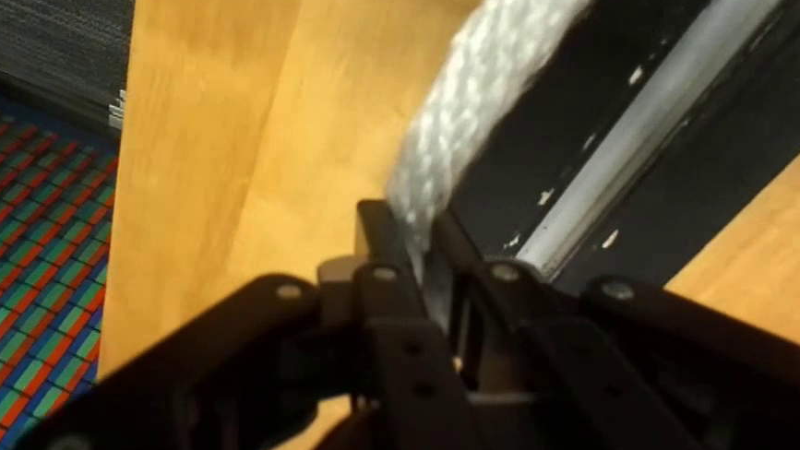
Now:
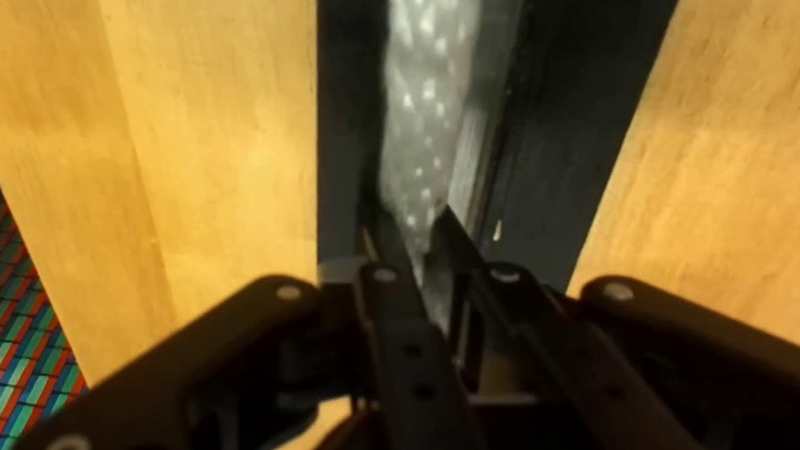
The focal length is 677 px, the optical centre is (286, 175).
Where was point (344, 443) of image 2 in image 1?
on the gripper
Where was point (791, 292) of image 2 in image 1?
hidden
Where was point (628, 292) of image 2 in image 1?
on the gripper
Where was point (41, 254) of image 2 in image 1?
[130, 162]
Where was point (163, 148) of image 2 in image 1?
[302, 101]
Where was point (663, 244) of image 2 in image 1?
hidden
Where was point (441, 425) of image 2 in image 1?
on the gripper
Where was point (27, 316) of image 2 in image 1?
out of view
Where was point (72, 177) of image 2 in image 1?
[201, 101]
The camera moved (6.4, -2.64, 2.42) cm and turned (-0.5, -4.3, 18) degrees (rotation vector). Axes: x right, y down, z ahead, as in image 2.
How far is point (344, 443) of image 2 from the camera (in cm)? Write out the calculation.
In image 1: it moves with the camera, so can't triangulate
Depth by eye ≈ 8.8 cm
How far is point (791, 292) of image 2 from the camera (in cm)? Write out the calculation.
In image 1: hidden, so can't triangulate
Depth by eye ≈ 23.8 cm
